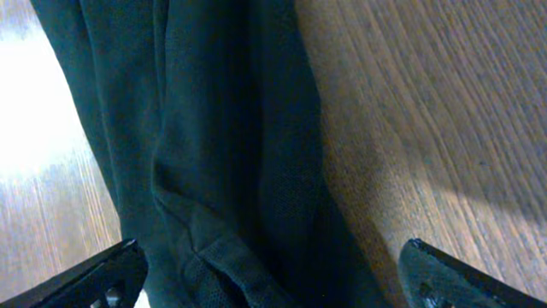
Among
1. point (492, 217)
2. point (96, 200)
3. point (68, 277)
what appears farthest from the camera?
point (96, 200)

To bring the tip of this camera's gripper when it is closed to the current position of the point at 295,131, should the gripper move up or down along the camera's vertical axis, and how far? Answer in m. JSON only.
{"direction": "up", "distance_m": 0.046}

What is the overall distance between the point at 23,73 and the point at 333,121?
0.768ft

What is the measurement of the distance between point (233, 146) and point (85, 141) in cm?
12.2

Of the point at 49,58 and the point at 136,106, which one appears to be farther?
the point at 49,58

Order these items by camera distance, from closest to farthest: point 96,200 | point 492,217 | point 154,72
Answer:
point 492,217 → point 154,72 → point 96,200

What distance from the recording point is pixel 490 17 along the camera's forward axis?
0.124 metres

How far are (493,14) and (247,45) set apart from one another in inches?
4.47

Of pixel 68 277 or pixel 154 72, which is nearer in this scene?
pixel 68 277

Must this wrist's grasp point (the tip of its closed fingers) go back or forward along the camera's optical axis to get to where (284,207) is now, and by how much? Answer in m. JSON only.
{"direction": "forward", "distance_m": 0.037}

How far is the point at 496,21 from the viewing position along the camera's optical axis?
123 mm

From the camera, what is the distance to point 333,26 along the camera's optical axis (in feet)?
0.470

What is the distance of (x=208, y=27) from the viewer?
0.435 ft

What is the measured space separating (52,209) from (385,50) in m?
0.237

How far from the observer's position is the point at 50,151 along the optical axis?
0.648 ft

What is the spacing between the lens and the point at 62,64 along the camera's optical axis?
0.179 m

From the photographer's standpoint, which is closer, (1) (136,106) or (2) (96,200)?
(1) (136,106)

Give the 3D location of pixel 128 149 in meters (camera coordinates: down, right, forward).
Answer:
(-0.002, -0.080, 0.156)

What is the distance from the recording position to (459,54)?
12.6 centimetres

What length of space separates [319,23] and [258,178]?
8.7cm

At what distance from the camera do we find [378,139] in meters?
0.135

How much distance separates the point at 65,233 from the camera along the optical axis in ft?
0.625

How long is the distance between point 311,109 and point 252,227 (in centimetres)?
6.4

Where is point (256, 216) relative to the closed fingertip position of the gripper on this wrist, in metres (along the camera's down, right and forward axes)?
(-0.005, -0.007, 0.038)

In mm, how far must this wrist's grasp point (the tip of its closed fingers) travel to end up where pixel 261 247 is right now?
39

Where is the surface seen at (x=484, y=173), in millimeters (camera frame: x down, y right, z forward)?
(9, 95, 122)

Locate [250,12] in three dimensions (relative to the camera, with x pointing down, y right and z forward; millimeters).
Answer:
(-73, -10, 142)
